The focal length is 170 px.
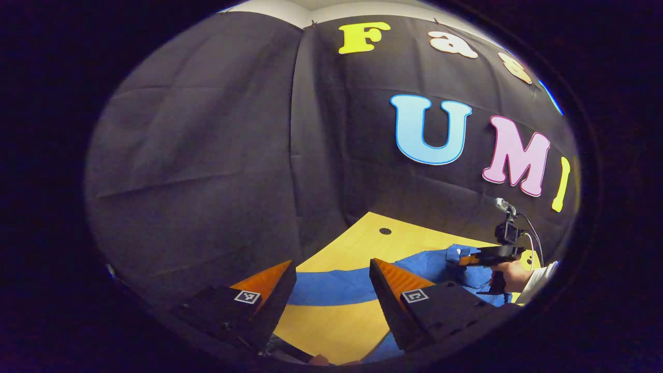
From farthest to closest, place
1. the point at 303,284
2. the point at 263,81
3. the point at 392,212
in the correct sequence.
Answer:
the point at 392,212 > the point at 263,81 > the point at 303,284

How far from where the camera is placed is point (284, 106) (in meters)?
0.609

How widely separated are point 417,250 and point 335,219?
499 millimetres

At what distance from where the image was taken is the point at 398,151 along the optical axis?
0.614 m

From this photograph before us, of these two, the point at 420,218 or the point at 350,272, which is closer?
the point at 350,272

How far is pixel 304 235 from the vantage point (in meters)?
0.818

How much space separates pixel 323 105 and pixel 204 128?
1.793 feet

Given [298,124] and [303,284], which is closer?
[303,284]

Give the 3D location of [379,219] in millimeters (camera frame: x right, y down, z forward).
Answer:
(216, 144, 710)

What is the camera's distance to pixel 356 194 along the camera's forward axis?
801 millimetres

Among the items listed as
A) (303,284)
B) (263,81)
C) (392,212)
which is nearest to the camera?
(303,284)

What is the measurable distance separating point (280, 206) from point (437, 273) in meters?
0.662

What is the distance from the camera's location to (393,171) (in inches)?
25.90

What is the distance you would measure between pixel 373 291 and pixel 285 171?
23.66 inches

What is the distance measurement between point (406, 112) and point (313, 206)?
64.2 centimetres

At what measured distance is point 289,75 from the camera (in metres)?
0.572

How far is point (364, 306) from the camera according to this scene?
28.6 cm

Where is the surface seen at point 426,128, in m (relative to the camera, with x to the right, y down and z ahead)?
(0.351, -0.266, 0.504)

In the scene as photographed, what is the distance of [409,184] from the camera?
0.635m

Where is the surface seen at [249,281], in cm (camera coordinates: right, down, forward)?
(-6.1, 7.7, 9.5)

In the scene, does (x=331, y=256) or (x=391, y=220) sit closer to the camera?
(x=331, y=256)

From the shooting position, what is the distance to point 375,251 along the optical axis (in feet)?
1.634

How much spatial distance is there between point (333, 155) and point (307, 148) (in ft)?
0.441
